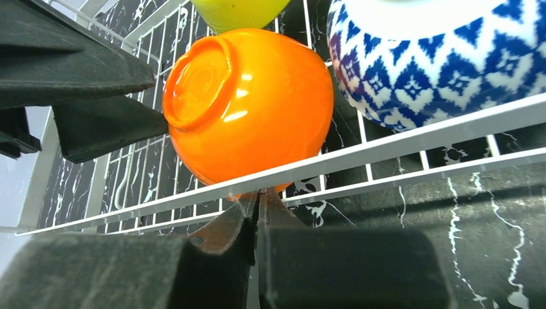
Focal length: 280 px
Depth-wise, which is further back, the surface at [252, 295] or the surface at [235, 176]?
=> the surface at [252, 295]
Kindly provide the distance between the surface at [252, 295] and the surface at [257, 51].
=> ~176 millimeters
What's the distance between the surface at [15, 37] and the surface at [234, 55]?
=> ~96 millimeters
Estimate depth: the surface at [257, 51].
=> ~145 millimeters
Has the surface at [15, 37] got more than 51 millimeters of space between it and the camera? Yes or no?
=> yes
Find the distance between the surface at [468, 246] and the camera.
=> ~146 millimeters
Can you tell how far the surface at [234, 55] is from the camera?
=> ~144 millimeters
